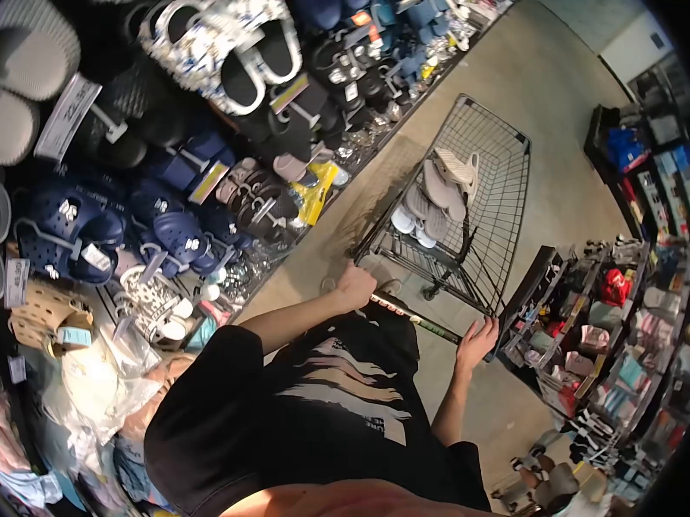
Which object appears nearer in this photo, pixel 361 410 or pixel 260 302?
pixel 361 410

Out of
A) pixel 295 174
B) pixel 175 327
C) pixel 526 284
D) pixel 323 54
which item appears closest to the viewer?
pixel 323 54

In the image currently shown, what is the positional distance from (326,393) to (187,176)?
68.2 cm

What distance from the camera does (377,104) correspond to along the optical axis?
999 millimetres

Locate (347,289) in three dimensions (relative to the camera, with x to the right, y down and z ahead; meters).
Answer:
(0.005, 0.070, 0.588)

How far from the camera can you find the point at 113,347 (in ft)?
1.569

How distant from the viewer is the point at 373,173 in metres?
1.527

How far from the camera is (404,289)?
1.530m

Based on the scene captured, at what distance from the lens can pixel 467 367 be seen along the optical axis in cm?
56.8

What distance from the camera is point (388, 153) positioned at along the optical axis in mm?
1552

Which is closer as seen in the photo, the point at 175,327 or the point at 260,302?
the point at 175,327

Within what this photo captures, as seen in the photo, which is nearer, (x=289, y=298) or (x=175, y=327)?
(x=175, y=327)

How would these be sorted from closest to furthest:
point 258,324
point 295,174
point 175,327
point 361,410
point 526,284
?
1. point 361,410
2. point 258,324
3. point 175,327
4. point 295,174
5. point 526,284

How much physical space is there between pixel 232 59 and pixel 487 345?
84.7 centimetres

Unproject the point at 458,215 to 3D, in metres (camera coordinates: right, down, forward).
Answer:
(0.482, -0.178, 1.037)

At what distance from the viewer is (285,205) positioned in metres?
1.029

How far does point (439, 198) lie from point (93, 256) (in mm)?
1113

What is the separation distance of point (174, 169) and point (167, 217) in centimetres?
14.9

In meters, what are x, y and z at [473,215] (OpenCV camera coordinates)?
(0.615, -0.200, 1.147)

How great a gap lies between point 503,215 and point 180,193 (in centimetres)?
113.0

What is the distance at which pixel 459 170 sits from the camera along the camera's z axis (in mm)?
932

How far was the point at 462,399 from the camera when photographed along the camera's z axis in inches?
19.83

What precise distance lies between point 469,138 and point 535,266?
1.185 meters
